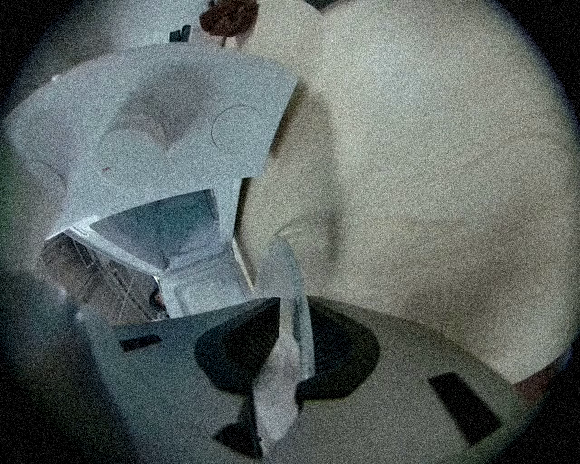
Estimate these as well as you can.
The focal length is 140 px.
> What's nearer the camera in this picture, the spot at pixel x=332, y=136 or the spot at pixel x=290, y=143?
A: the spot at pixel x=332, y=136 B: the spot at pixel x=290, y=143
A: the spot at pixel x=332, y=136
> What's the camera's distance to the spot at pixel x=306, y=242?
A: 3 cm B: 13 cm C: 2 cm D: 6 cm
B: 13 cm
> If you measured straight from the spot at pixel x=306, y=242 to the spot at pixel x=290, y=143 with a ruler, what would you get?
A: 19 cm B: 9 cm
B: 9 cm
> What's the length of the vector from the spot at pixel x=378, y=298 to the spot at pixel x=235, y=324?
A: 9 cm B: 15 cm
A: 9 cm
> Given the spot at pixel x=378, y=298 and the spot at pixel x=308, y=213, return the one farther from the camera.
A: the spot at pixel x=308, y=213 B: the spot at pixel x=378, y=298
A: the spot at pixel x=308, y=213
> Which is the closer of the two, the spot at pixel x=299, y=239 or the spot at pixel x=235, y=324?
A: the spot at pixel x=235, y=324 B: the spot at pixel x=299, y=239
A: the spot at pixel x=235, y=324
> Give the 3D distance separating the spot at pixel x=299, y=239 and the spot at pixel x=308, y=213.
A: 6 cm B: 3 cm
B: 3 cm
